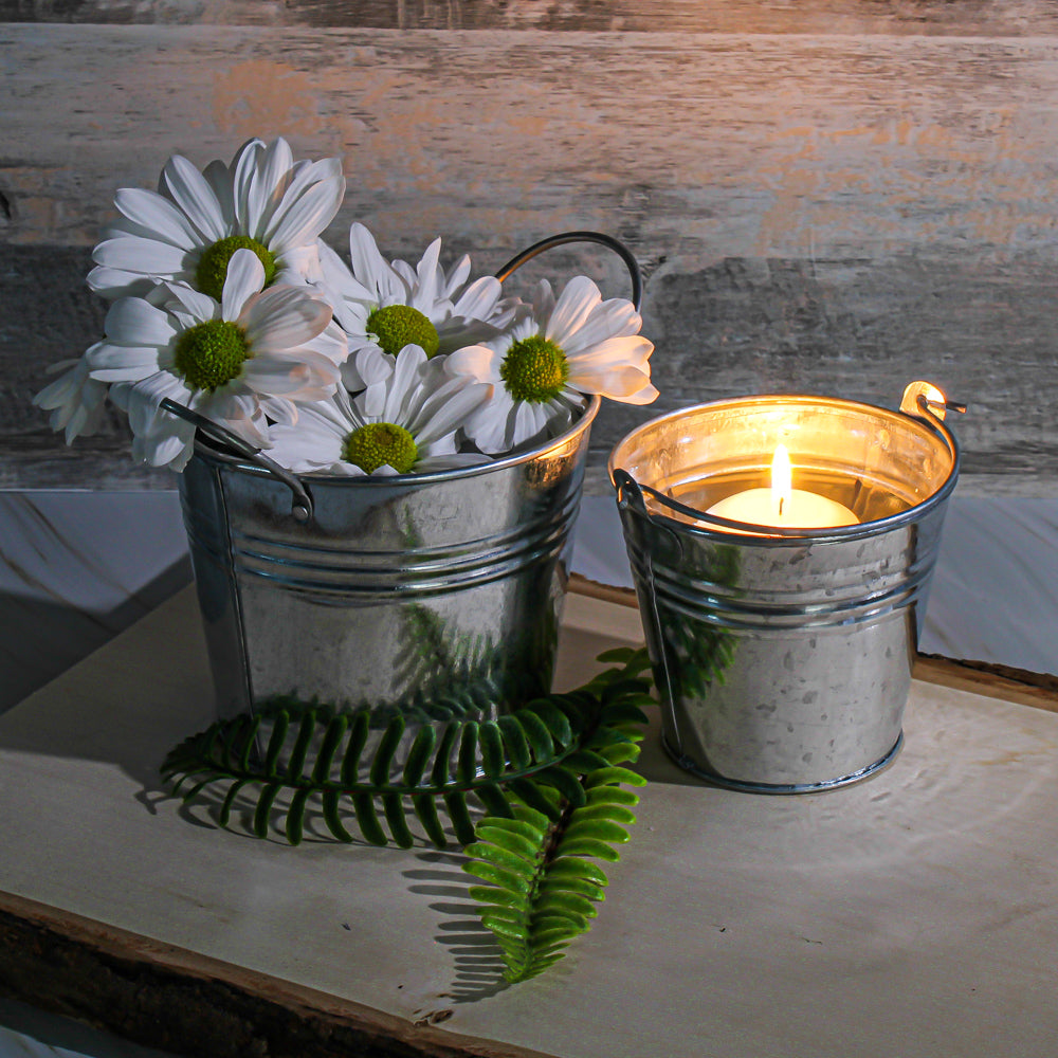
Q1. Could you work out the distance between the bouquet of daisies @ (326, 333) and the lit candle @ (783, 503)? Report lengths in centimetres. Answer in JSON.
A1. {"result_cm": 15.1}

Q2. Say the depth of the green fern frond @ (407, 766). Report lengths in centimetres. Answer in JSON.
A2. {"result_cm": 54.0}

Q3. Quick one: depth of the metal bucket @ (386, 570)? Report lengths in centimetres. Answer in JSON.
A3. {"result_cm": 52.1}

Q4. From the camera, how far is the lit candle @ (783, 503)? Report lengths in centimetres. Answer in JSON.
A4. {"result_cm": 56.7}

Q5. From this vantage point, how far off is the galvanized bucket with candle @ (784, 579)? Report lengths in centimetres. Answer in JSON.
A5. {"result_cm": 51.8}

